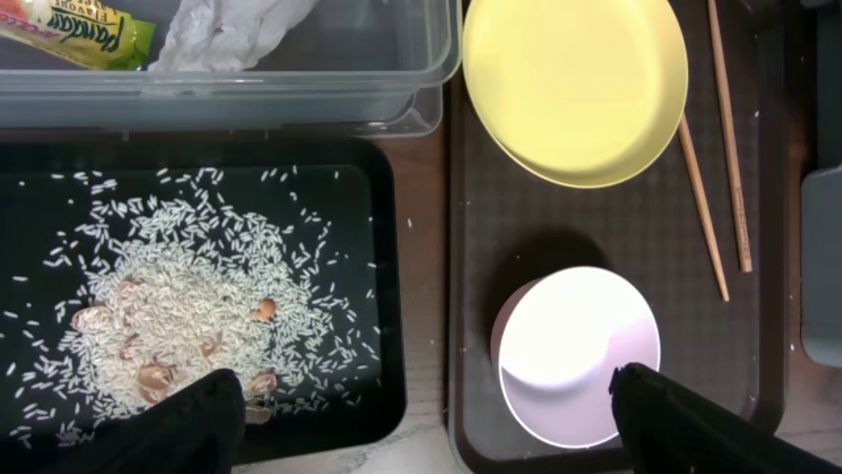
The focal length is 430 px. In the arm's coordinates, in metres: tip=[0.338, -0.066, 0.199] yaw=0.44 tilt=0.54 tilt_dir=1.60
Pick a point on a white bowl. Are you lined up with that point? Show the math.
White bowl: at (574, 324)
Where the gripper would land: (352, 296)
Gap right in the picture ≈ 0.166 m
Gap up in the picture ≈ -0.023 m
Picture right, in the arm's axes = (cos(yaw), sin(yaw)) = (cos(0.44), sin(0.44)) = (0.905, 0.426)
Picture up, in the arm's axes = (-sin(yaw), cos(yaw)) = (-0.426, 0.905)
Move = gap right × picture right + gap up × picture up = 0.166 × (0.905, 0.426) + (-0.023) × (-0.426, 0.905) = (0.160, 0.050) m
Goal = tip + move = (0.338, -0.066) + (0.160, 0.050) = (0.498, -0.016) m
Distance to move = √(0.160² + 0.050²) = 0.168 m
Lined up (within 0.02 m)? 0.168 ≥ 0.02, so no
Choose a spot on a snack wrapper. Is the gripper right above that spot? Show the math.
Snack wrapper: at (80, 30)
Where the gripper would land: (352, 296)
Gap right in the picture ≈ -0.160 m
Gap up in the picture ≈ 0.156 m
Picture right, in the arm's axes = (cos(yaw), sin(yaw)) = (cos(0.44), sin(0.44)) = (0.905, 0.426)
Picture up, in the arm's axes = (-sin(yaw), cos(yaw)) = (-0.426, 0.905)
Move = gap right × picture right + gap up × picture up = -0.160 × (0.905, 0.426) + 0.156 × (-0.426, 0.905) = (-0.211, 0.073) m
Goal = tip + move = (0.338, -0.066) + (-0.211, 0.073) = (0.127, 0.007) m
Distance to move = √((-0.211)² + 0.073²) = 0.223 m
Lined up (within 0.02 m)? 0.223 ≥ 0.02, so no
